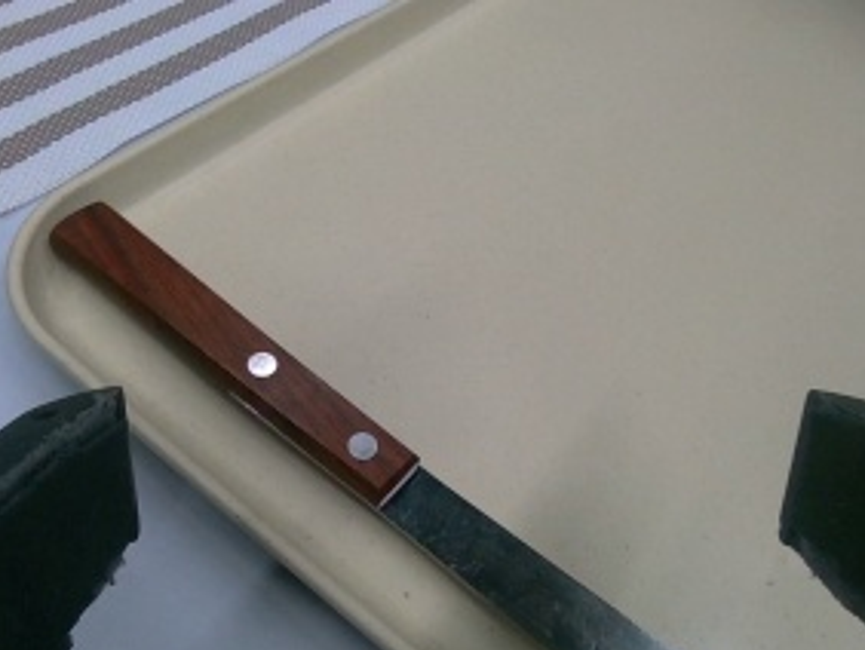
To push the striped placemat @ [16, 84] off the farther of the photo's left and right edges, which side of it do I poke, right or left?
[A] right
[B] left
[B] left
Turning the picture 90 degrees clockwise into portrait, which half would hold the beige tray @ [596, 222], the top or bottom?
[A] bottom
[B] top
[A] bottom
